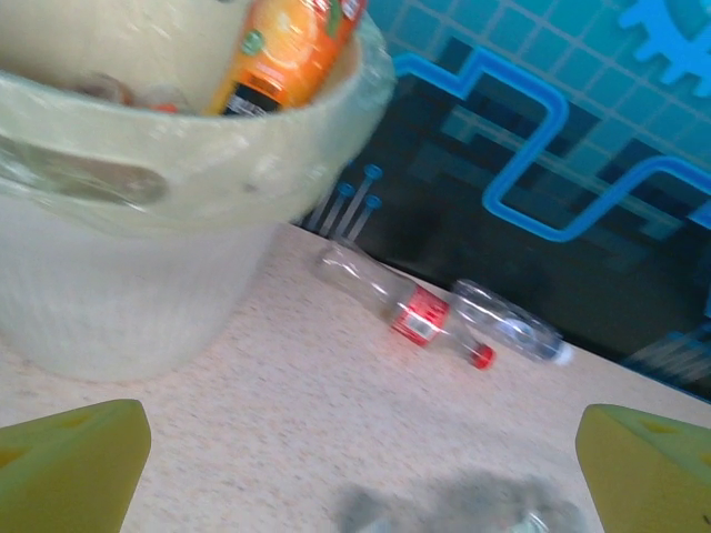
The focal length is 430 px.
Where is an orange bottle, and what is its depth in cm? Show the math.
Location: (292, 41)
Edge pixels: (241, 38), (327, 74)
Apparent size = sqrt((327 - 241)**2 + (74 - 38)**2) = 93 px
Physical size ~ 5.3 cm
Distance from the camera = focal length * physical size / apparent size = 430 * 5.3 / 93 = 24.5 cm
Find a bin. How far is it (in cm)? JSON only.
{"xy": [141, 215], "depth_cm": 20.2}
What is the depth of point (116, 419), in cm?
8.2
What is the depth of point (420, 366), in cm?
52.2
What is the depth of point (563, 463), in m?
0.522
